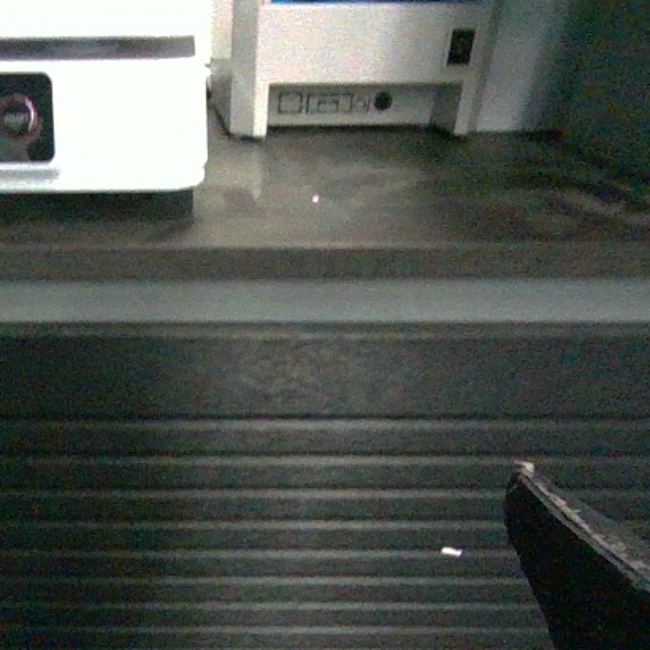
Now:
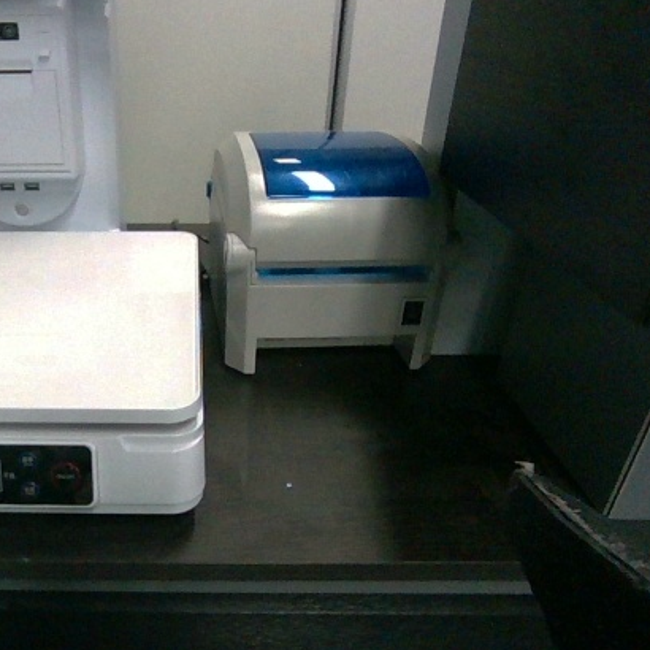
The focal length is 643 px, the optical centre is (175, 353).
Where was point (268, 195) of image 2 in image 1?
out of view
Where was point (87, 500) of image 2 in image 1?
[47, 154]
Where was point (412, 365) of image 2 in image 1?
[457, 129]
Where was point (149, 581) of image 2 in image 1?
[132, 281]
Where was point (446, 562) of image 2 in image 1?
[532, 248]
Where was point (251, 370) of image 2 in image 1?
[262, 131]
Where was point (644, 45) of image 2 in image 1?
out of view
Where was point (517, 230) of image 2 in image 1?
out of view
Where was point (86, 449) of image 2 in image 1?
[43, 78]
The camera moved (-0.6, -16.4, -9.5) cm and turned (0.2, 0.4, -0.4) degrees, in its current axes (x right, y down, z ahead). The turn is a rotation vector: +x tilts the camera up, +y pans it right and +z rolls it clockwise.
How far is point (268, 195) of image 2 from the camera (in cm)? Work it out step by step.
In image 1: out of view, so can't triangulate
Depth by eye ≈ 48.0 cm
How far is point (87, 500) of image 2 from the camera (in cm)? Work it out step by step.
In image 1: (47, 154)
Lens distortion: small
Corrected for the turn = (47, 154) rotated by (-0.2, -0.4, 0.4) degrees = (44, 155)
Shift in y = 155 - 500 = -345 px
Pixels from centre = 155 - 353 = -198 px
Depth = (focal length × move down - pixels from centre × move ahead) / shift = (643 × (-16.4) - (-198) × (-9.5)) / (-345) = (-10545.2 - 1881) / (-345) = -12426.2 / (-345) = 36.0 cm
